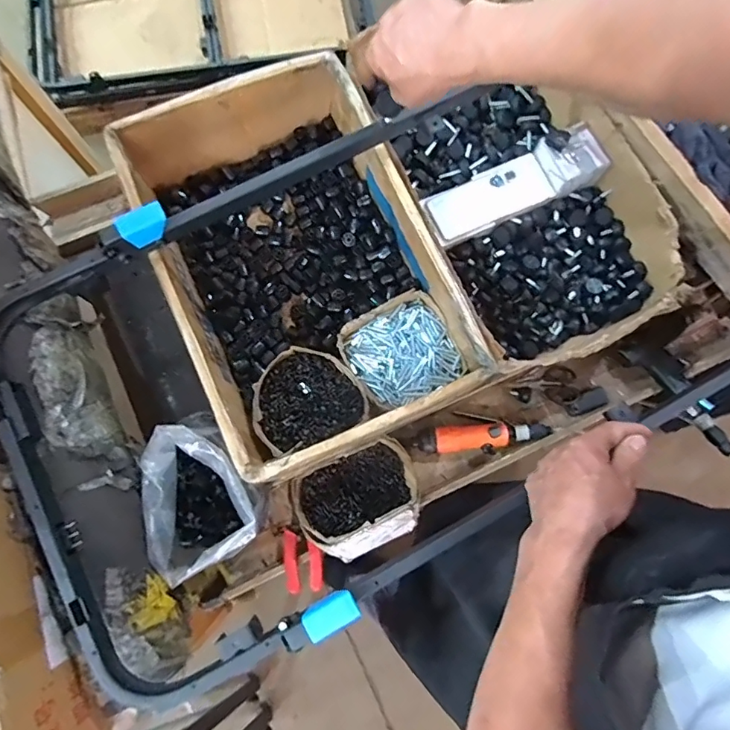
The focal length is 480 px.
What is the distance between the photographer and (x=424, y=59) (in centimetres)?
44.4

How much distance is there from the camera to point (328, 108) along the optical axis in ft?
2.62

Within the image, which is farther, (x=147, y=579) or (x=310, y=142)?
(x=310, y=142)

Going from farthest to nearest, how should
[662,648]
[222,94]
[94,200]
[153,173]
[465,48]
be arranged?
[94,200] > [153,173] > [222,94] > [465,48] > [662,648]

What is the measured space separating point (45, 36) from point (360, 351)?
1577mm

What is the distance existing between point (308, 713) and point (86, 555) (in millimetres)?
1090

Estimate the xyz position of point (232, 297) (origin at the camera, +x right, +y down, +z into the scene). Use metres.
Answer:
(-0.213, -0.108, 0.774)

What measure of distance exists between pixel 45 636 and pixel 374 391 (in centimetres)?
48.1

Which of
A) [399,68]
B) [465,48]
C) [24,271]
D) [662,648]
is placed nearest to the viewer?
[662,648]

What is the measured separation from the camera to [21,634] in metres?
0.51

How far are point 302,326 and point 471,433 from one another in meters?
0.32

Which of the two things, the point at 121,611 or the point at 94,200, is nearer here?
the point at 121,611

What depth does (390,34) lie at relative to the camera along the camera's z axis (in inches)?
18.27

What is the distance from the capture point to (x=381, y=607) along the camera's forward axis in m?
1.11

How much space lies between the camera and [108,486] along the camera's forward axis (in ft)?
1.93

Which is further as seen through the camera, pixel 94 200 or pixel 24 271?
pixel 94 200

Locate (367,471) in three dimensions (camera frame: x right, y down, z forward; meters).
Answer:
(0.004, 0.163, 0.742)

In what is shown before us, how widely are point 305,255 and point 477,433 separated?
1.314 ft

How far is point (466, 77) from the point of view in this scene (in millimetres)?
430

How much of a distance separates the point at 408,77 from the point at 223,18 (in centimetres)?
151.2

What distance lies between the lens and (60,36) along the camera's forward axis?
4.908 feet

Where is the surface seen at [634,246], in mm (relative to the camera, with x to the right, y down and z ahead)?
(427, -187, 766)

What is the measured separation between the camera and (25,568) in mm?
545
